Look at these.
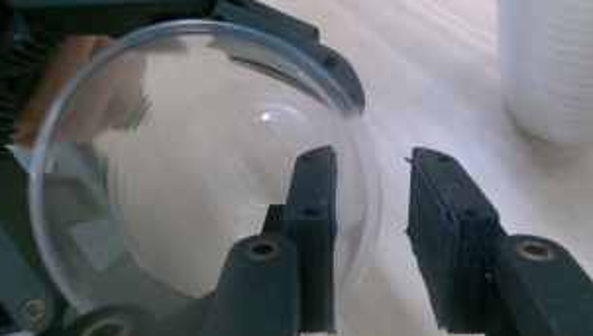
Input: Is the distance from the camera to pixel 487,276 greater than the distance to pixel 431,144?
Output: nope
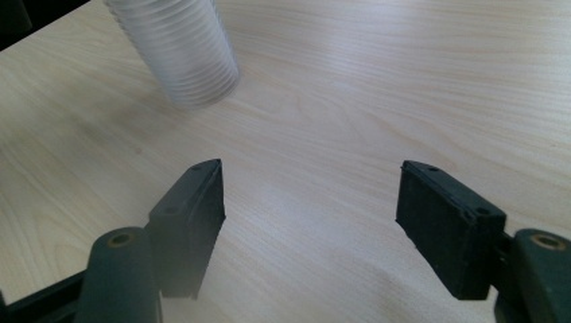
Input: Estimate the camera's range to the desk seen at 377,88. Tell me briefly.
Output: I'd say 21.7cm.
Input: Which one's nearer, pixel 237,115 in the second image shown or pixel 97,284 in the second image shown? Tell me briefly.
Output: Closer: pixel 97,284 in the second image shown
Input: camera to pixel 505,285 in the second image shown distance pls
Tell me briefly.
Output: Close to 6.5cm.
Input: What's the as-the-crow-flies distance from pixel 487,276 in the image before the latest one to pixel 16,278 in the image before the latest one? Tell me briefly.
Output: About 10.0cm, straight-line.
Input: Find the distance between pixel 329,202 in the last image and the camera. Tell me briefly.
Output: The depth is 16.8cm.
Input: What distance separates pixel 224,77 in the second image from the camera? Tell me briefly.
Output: 24.2cm or so.
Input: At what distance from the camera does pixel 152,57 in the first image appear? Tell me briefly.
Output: Roughly 12.2cm.
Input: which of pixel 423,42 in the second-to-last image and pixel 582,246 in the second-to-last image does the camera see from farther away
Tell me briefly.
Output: The more distant is pixel 423,42 in the second-to-last image.
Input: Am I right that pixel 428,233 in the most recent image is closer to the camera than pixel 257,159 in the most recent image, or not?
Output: yep
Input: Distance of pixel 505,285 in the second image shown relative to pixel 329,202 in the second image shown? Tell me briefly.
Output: I get 10.6cm.
